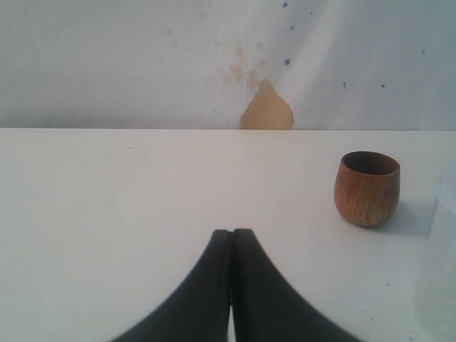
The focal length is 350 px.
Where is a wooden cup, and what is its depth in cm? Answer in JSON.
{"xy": [368, 181], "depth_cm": 39.6}
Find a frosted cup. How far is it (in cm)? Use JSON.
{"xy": [434, 301], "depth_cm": 29.8}
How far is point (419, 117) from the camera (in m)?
0.749
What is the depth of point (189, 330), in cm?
6.2
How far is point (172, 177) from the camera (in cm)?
56.3
